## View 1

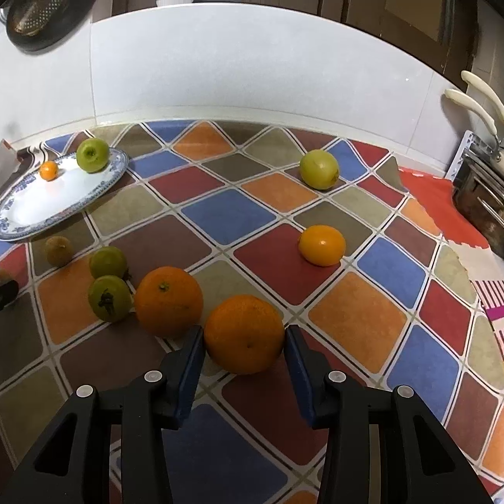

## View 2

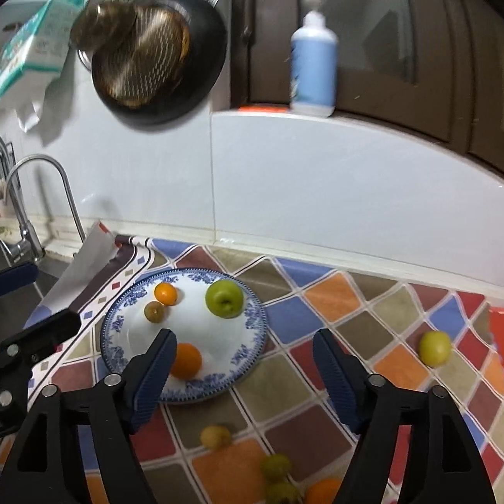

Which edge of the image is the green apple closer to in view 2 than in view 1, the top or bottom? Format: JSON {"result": "bottom"}
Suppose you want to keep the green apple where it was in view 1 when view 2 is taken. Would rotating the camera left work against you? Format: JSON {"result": "yes"}
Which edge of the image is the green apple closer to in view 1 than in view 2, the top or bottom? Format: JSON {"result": "top"}
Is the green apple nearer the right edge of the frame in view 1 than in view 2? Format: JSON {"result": "no"}
